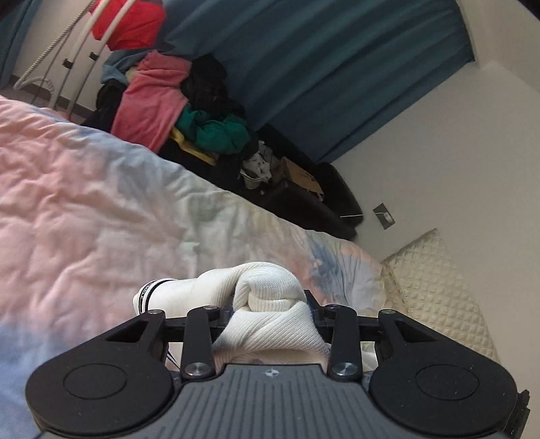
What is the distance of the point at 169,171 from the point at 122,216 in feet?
0.558

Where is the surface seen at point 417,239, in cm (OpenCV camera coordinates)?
(79.9, 2.8, 121.1)

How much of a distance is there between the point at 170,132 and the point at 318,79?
2.943 ft

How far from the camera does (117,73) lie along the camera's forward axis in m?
0.817

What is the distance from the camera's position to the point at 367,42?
1.042 m

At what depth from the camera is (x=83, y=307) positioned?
24.4 cm

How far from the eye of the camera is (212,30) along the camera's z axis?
94.4cm

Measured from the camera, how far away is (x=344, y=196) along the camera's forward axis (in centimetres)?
154.8

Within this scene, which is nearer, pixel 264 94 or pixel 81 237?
pixel 81 237

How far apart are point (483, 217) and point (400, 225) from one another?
1.663ft

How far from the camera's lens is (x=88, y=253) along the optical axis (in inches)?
11.33

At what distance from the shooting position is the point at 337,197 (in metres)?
1.559

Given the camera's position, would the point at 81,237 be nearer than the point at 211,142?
Yes

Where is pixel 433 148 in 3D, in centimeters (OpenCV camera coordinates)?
(101.0, -53.1, 126.2)

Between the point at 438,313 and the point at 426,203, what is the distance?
24.16 inches

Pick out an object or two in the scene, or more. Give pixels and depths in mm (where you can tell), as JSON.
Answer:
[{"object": "plain pale wall", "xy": [456, 152], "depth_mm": 1157}, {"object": "dark low bench", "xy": [304, 199], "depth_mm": 1120}, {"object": "bed", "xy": [101, 189], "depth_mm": 346}, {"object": "bunched white ribbed knit garment", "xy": [270, 290]}, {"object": "socket plate", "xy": [384, 216], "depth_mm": 1388}]

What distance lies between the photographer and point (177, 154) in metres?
0.925

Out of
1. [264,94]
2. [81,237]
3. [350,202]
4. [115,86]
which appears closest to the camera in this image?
[81,237]
